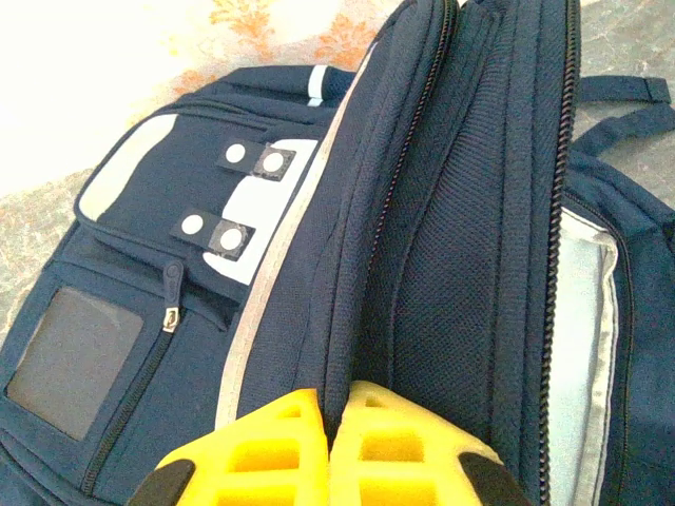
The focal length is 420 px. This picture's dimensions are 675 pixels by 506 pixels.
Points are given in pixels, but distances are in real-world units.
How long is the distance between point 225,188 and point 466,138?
218mm

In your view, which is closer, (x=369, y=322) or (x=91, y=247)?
(x=369, y=322)

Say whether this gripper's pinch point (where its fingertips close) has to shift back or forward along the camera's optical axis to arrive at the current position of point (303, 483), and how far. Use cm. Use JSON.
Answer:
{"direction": "back", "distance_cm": 3.7}

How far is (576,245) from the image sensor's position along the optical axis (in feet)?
0.862

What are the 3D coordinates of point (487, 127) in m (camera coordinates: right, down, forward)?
(0.036, -0.029, 0.096)

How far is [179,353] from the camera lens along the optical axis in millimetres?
256

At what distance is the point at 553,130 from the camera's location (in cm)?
8.8

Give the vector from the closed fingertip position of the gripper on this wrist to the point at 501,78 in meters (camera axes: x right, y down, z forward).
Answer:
(0.039, -0.076, 0.004)

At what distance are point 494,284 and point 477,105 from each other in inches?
1.72

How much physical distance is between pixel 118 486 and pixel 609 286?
1.020 ft

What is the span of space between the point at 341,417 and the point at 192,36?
14.38 inches

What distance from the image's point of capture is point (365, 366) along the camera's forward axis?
0.092 metres

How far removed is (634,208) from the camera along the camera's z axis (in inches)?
10.42

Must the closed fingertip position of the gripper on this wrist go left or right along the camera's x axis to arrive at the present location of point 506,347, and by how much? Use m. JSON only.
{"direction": "right", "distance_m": 0.034}

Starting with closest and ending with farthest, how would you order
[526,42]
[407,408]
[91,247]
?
[407,408] → [526,42] → [91,247]

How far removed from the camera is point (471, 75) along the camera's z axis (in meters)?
0.102

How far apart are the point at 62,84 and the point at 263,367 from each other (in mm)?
376

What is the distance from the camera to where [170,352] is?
257 millimetres

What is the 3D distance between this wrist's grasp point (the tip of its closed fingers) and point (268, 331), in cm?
3.3

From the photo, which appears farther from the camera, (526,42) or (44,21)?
(44,21)

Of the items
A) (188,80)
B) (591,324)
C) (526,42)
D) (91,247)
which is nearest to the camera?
(526,42)

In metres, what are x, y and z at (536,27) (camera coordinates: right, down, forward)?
(0.049, -0.054, 0.098)

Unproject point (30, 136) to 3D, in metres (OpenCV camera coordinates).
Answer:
(-0.295, -0.115, 0.400)

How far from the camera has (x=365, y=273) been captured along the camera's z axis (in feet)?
0.281

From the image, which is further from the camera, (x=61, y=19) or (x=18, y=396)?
(x=61, y=19)

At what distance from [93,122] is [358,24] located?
0.882 feet

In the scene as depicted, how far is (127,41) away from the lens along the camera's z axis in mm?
340
